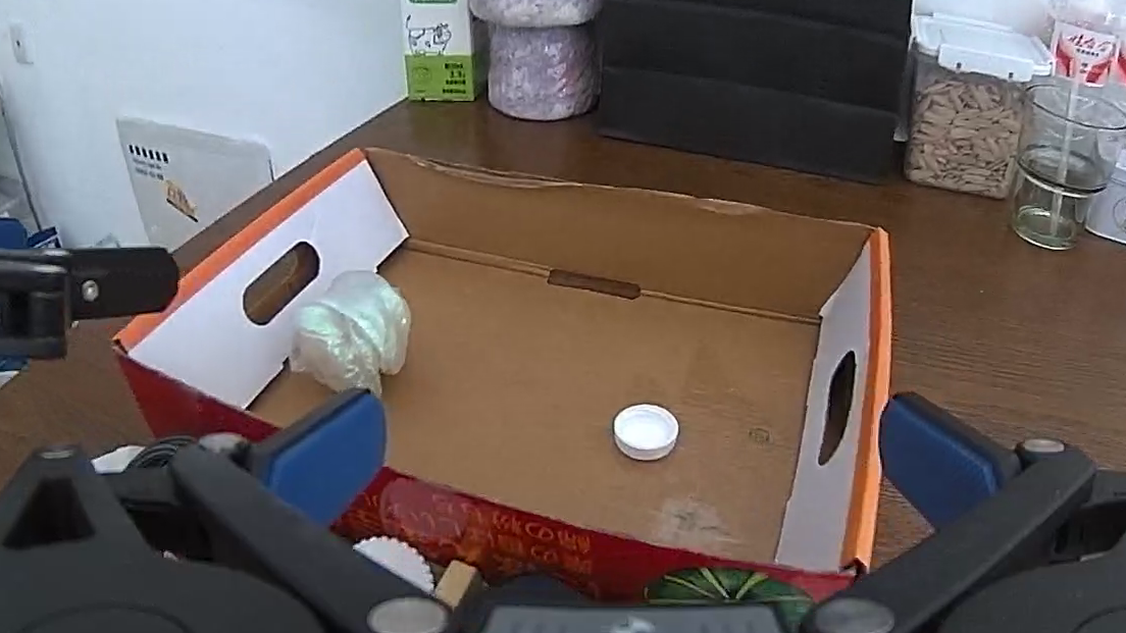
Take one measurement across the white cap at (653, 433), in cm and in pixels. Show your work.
Real size ≈ 3.1 cm
Opposite edges: (612, 433), (678, 433)
Size in pixels = 678 - 612 = 66 px
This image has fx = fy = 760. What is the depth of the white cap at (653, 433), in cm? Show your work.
Distance from the camera = focal length × real size / size in pixels = 760 × 3.1 / 66 = 35.7 cm
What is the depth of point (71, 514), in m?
0.07
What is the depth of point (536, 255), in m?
0.47
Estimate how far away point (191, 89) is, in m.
1.02
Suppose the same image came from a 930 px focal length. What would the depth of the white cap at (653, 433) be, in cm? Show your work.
Distance from the camera = focal length × real size / size in pixels = 930 × 3.1 / 66 = 43.7 cm
